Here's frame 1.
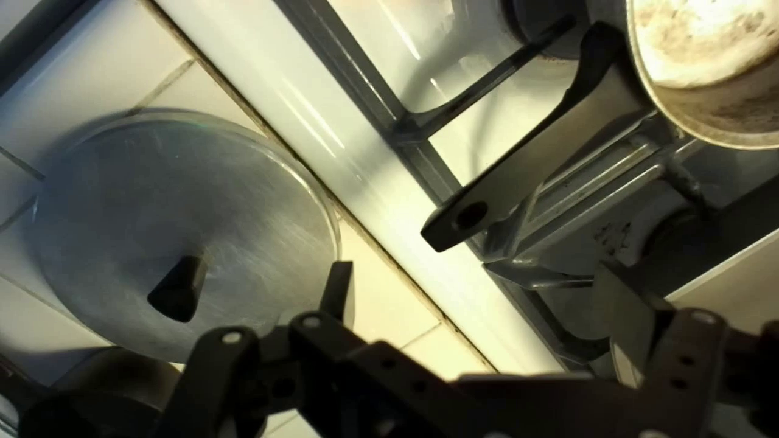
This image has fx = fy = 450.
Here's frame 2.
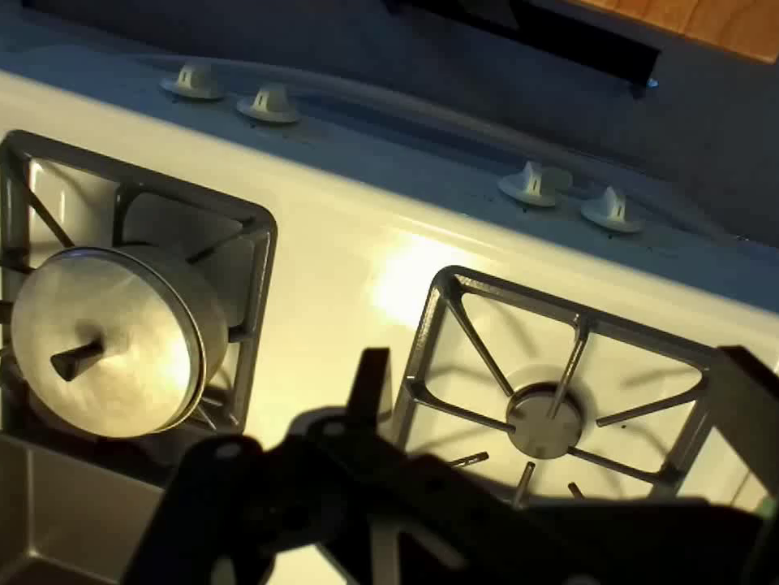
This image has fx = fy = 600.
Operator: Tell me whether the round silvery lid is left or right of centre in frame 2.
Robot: left
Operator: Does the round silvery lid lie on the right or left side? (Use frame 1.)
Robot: left
